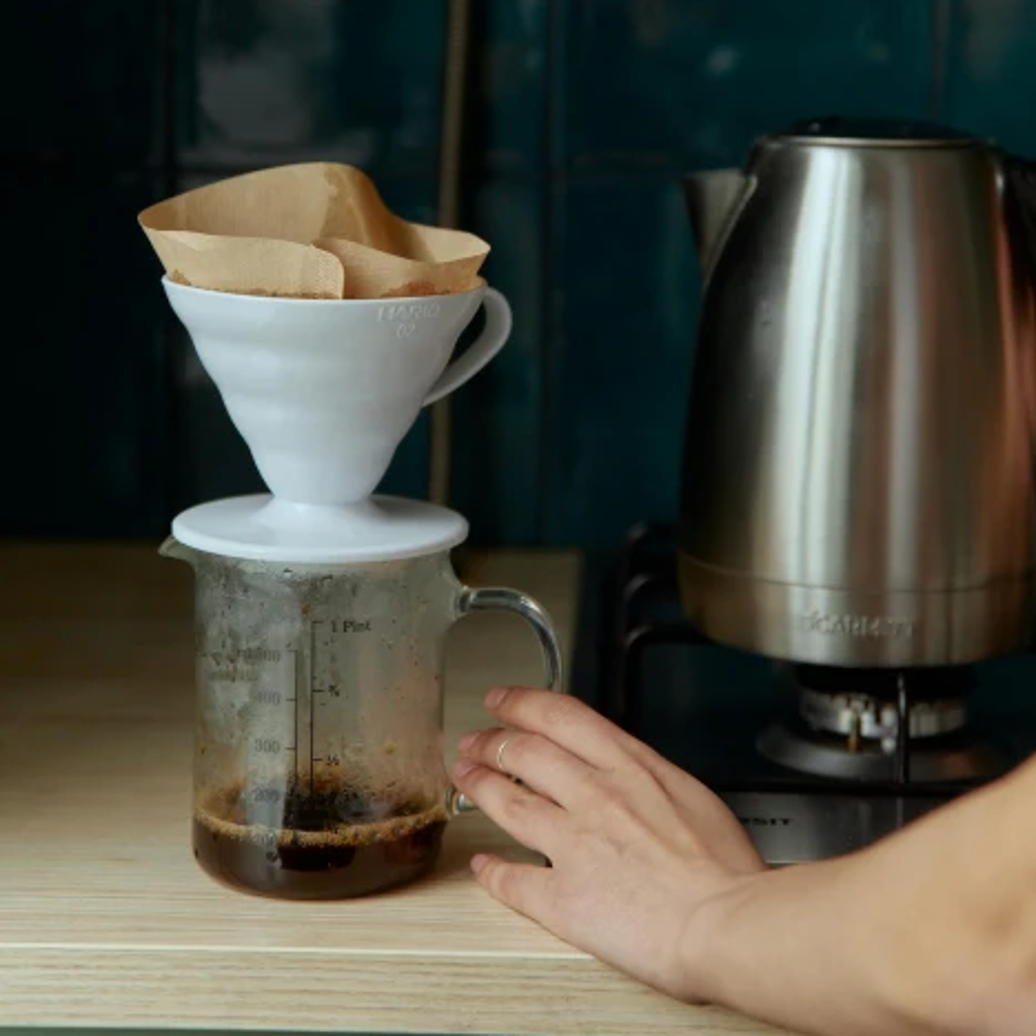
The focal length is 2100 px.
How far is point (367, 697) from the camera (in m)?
0.794
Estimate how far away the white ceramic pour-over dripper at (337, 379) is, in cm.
78.0
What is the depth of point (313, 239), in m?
0.826
